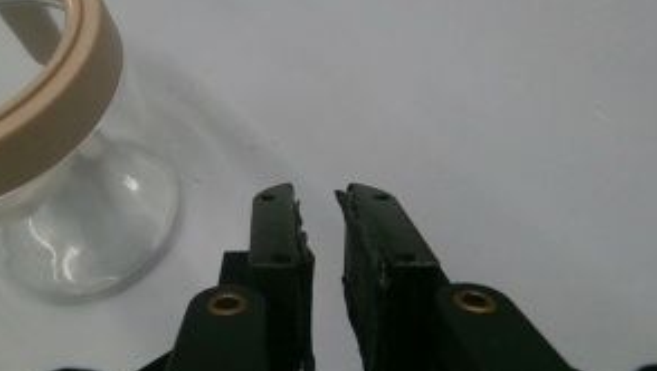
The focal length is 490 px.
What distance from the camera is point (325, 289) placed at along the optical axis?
0.179 m

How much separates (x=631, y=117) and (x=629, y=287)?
80 millimetres

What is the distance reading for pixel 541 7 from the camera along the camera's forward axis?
0.256m

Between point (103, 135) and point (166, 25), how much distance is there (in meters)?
0.073

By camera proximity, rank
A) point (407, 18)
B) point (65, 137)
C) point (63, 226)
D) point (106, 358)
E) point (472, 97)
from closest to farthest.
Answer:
1. point (65, 137)
2. point (106, 358)
3. point (63, 226)
4. point (472, 97)
5. point (407, 18)

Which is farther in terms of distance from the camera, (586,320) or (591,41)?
(591,41)

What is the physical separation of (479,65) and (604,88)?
0.178ft

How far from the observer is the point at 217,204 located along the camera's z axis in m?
0.196

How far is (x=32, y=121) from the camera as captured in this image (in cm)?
10.4

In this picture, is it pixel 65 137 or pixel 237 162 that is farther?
pixel 237 162

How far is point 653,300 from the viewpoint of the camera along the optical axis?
0.180 metres

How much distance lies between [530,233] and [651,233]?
4.4 cm

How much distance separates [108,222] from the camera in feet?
0.622

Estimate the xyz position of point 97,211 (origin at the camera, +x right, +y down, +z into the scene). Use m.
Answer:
(-0.096, 0.011, 0.192)

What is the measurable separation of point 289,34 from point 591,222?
6.21 inches

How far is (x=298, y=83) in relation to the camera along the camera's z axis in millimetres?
229

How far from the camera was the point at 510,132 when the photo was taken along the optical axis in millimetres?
216

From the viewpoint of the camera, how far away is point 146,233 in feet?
0.617

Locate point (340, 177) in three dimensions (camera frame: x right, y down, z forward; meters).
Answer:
(0.004, -0.003, 0.203)

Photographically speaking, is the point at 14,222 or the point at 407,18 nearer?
the point at 14,222

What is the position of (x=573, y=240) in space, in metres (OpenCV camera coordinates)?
(0.091, 0.021, 0.191)

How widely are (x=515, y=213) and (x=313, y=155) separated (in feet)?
0.271

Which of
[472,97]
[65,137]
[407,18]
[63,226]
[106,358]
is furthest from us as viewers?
[407,18]
